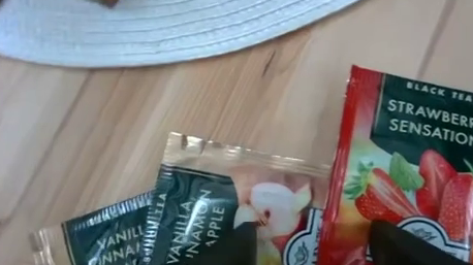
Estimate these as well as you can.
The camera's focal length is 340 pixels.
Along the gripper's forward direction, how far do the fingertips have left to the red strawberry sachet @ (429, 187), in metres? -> Approx. 0.007 metres
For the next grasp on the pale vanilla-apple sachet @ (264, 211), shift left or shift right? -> Left
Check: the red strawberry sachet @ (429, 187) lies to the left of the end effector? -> No
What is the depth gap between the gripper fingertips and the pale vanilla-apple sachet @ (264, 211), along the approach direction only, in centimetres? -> Approx. 0.8 centimetres
